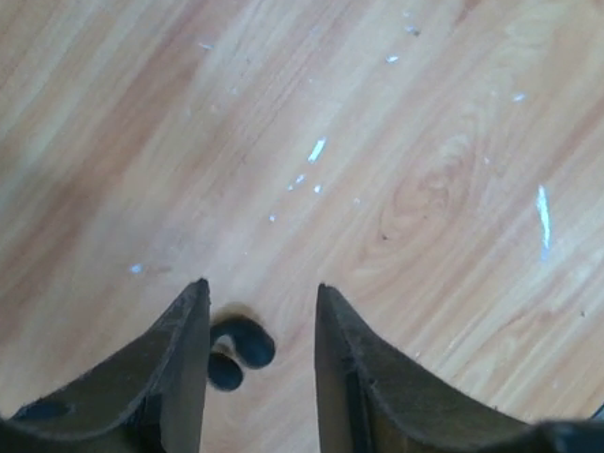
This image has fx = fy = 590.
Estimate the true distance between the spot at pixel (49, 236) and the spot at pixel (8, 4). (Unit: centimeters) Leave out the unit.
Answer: 6.6
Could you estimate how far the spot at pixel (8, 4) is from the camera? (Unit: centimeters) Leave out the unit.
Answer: 14.9
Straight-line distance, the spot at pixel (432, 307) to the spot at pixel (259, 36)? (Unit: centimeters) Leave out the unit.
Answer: 12.7
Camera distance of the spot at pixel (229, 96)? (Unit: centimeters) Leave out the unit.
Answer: 17.9
